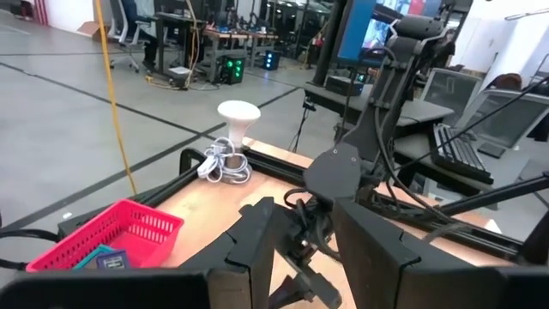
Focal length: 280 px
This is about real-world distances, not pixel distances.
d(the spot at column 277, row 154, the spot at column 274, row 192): 18.7 cm
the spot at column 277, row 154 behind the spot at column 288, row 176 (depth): 11.3 cm
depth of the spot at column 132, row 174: 199.5 cm
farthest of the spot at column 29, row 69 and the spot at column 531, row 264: the spot at column 29, row 69
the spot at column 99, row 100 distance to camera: 308.8 cm
